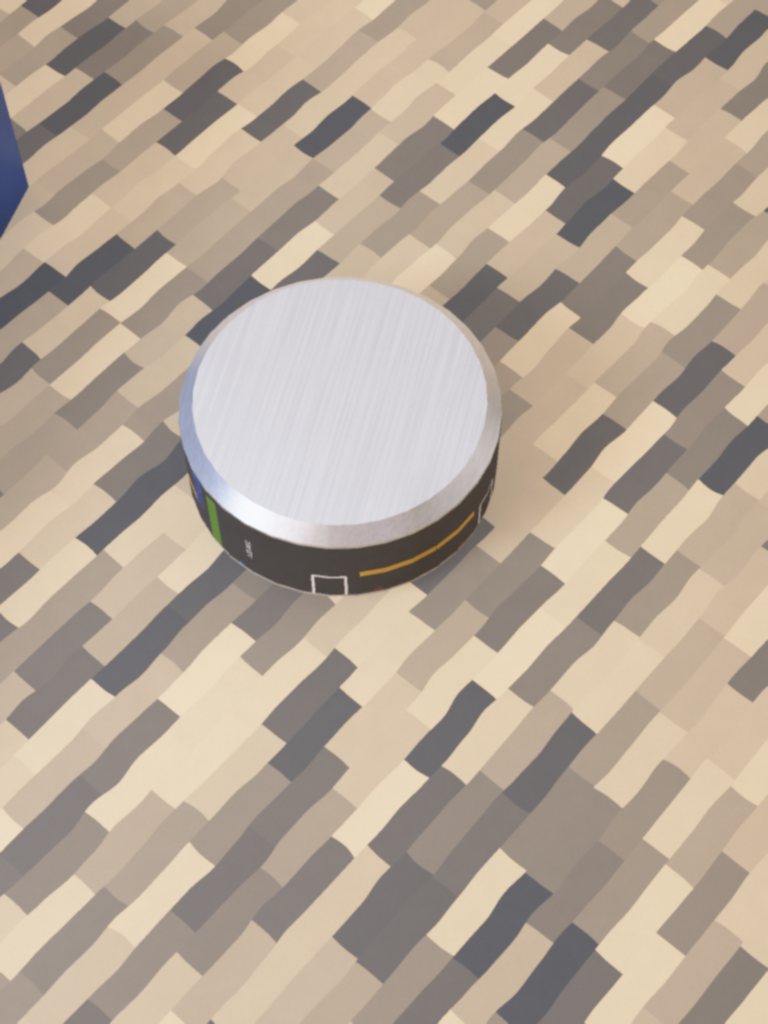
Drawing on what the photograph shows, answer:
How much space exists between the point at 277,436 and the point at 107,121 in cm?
15.7

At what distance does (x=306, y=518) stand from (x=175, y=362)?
90mm

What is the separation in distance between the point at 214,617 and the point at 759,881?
0.506 feet

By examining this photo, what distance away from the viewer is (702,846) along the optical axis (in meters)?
0.43

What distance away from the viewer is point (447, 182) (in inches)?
21.06

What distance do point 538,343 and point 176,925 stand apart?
0.20m

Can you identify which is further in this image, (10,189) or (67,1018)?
(10,189)

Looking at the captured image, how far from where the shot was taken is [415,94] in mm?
553

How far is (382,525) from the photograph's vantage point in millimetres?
435

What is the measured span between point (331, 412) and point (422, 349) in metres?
0.03

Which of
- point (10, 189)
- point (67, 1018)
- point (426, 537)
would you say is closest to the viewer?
point (67, 1018)

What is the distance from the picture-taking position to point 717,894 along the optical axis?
0.42m

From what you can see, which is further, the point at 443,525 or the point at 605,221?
the point at 605,221

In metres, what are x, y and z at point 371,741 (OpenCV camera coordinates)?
(-0.003, 0.058, 0.442)

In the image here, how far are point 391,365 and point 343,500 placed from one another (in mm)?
43

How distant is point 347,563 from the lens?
44.3cm

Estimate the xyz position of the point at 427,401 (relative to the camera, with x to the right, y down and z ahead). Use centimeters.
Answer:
(1.1, -2.9, 45.2)

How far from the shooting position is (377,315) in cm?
46.6

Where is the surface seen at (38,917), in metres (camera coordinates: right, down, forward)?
(-0.083, 0.098, 0.419)

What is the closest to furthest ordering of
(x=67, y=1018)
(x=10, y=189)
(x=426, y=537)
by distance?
(x=67, y=1018), (x=426, y=537), (x=10, y=189)

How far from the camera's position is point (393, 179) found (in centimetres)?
53.5

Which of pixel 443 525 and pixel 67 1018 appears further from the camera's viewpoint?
pixel 443 525

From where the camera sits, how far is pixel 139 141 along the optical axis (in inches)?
21.40
